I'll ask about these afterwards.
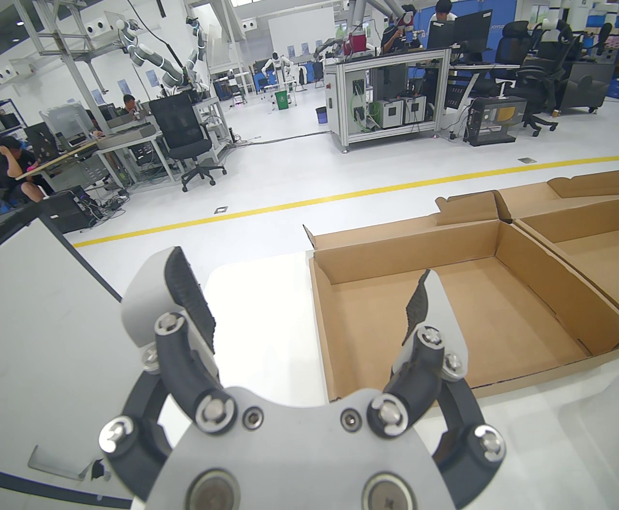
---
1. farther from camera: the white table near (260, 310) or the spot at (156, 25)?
spot at (156, 25)
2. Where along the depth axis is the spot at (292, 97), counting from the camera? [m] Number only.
5.70
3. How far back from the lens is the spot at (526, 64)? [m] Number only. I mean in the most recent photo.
2.52
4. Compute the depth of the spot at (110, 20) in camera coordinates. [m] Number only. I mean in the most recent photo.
2.51
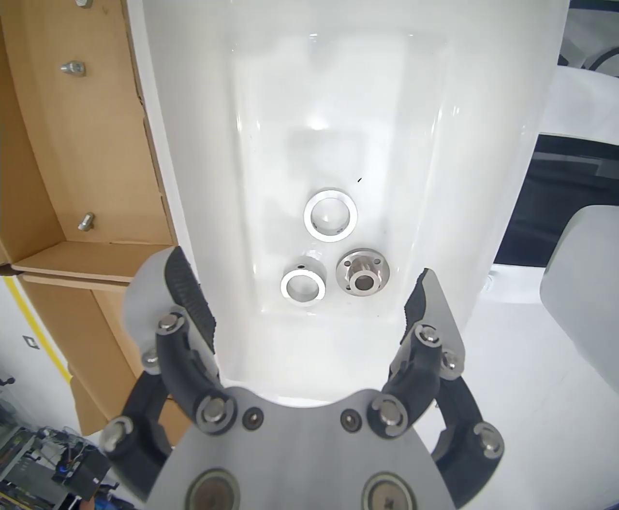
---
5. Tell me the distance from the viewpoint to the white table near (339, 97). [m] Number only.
0.18
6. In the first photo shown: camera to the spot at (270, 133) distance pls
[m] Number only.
4.09
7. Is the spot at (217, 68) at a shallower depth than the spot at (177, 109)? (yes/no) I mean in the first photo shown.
No
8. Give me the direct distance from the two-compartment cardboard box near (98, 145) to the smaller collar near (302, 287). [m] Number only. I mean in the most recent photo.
0.26
